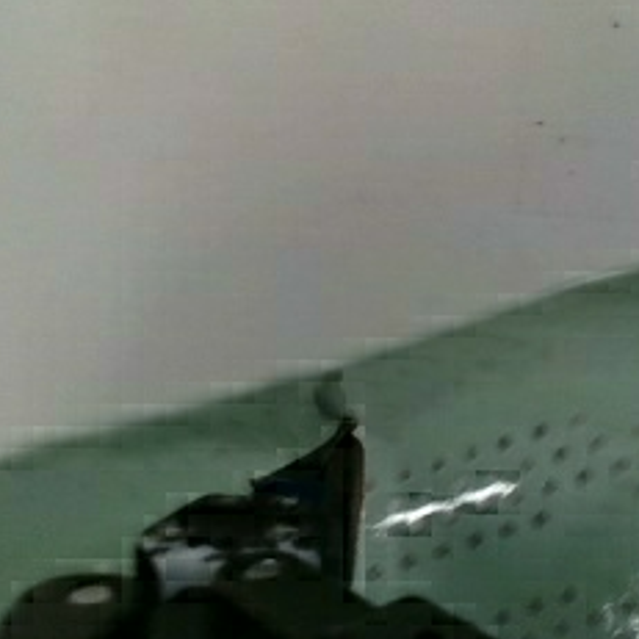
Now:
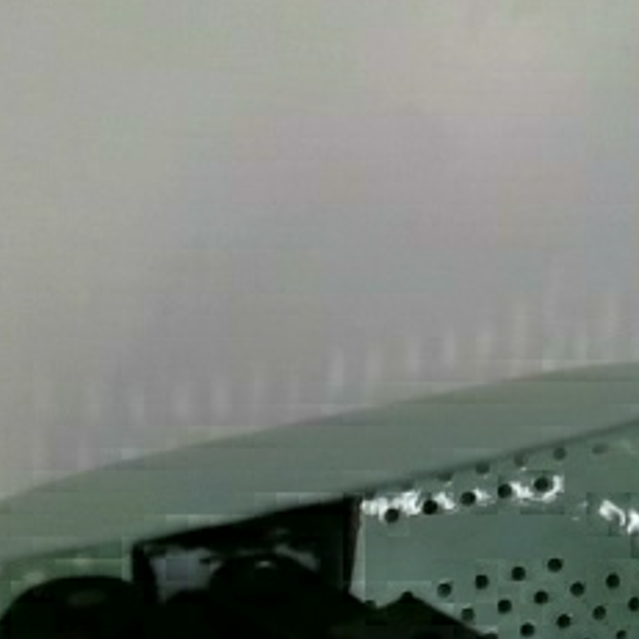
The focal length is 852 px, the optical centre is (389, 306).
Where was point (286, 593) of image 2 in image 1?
on the gripper
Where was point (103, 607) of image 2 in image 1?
on the gripper
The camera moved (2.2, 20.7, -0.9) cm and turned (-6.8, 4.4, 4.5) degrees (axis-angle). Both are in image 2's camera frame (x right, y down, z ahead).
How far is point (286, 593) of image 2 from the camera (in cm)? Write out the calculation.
Match in image 1: it moves with the camera, so can't triangulate
Depth by eye ≈ 9.9 cm
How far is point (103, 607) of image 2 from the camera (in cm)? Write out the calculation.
Match in image 1: it moves with the camera, so can't triangulate
Depth by eye ≈ 9.5 cm
